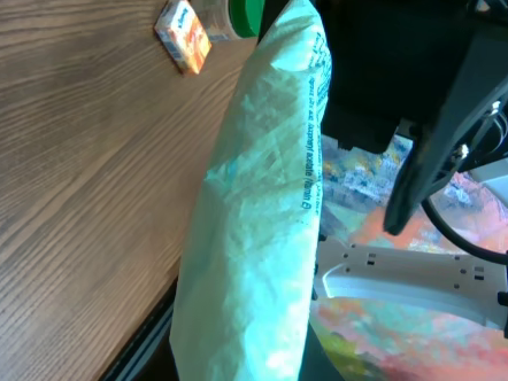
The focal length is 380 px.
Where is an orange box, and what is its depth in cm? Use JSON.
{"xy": [178, 29], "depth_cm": 41.5}
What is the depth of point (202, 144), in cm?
52.3
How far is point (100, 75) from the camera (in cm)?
35.7
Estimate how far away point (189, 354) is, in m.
0.070
